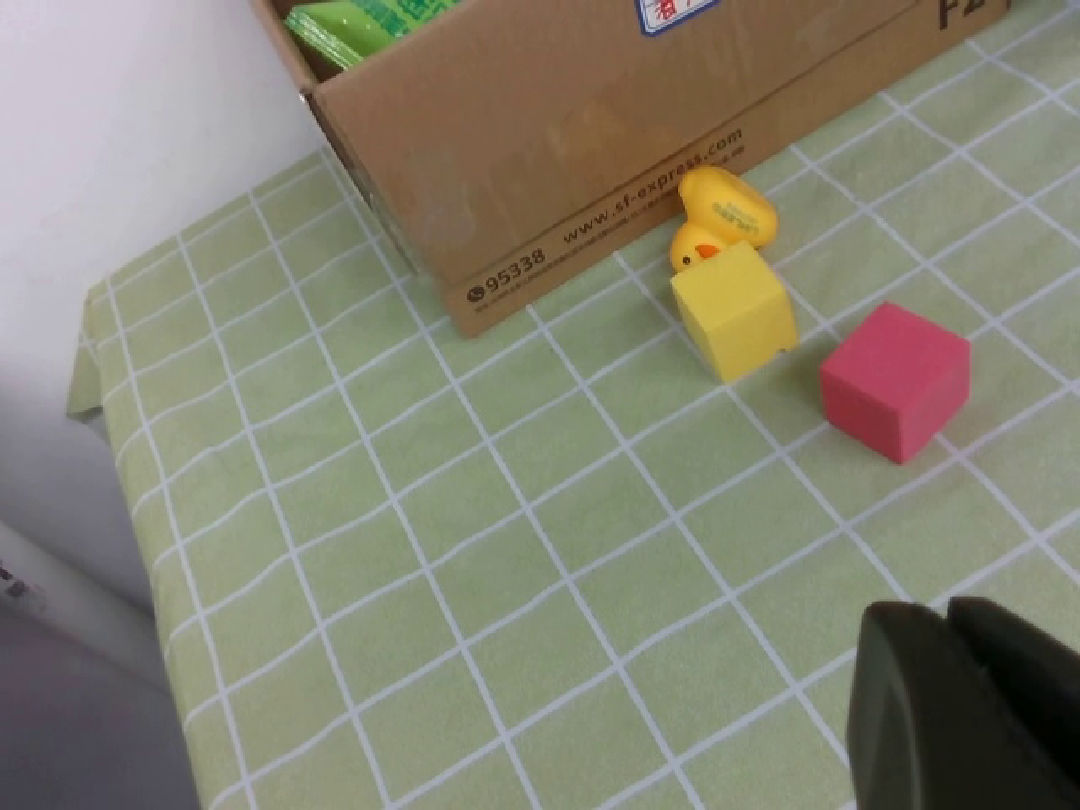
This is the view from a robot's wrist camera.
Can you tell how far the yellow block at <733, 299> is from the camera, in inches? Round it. 16 inches.
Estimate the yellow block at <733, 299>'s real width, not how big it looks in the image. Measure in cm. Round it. 4 centimeters.
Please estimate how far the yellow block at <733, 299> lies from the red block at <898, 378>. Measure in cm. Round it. 8 centimeters.
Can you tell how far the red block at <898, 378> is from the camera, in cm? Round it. 37 centimeters.
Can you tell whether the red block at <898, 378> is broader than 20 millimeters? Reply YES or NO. YES.
